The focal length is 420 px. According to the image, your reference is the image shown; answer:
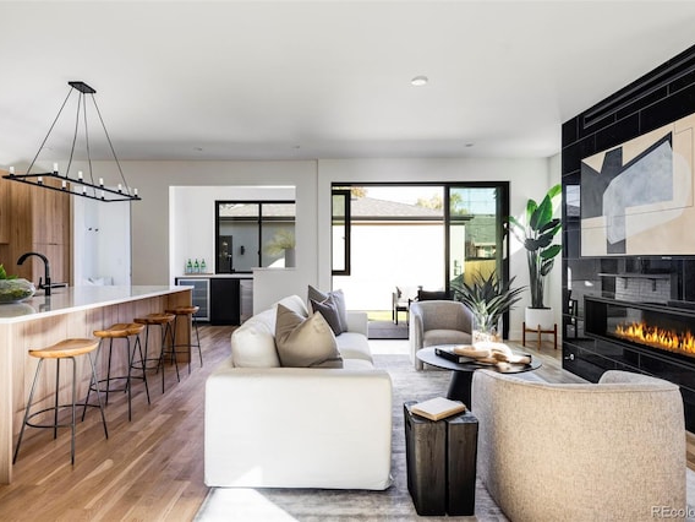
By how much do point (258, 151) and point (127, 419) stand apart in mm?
3820

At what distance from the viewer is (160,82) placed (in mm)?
3454

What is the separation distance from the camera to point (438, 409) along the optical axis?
78.1 inches

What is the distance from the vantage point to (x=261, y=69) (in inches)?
128

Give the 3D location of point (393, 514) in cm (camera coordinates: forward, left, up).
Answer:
(195, -21, -117)

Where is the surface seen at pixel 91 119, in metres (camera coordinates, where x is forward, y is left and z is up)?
(4.34, 2.70, 1.49)

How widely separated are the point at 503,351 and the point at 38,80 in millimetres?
4232

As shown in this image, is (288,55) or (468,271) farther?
(468,271)

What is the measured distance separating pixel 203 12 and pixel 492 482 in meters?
3.02

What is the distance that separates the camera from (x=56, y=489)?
2.14 metres

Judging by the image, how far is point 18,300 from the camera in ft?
9.67

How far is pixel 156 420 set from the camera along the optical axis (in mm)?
3084

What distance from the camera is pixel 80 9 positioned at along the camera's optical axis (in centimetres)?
243

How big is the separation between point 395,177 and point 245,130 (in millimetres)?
2390

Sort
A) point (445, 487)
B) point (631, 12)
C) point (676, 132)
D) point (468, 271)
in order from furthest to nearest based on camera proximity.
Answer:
point (468, 271)
point (676, 132)
point (631, 12)
point (445, 487)

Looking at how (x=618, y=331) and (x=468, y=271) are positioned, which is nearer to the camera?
(x=618, y=331)

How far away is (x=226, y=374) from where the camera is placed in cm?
212

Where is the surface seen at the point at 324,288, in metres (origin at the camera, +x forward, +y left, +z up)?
(6.29, 0.34, -0.41)

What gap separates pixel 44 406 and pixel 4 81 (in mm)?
2654

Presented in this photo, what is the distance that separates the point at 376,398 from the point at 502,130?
3934mm

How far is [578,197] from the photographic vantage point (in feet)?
14.5

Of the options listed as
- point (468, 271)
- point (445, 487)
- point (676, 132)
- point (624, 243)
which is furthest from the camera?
point (468, 271)

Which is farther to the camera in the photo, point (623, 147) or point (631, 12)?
point (623, 147)
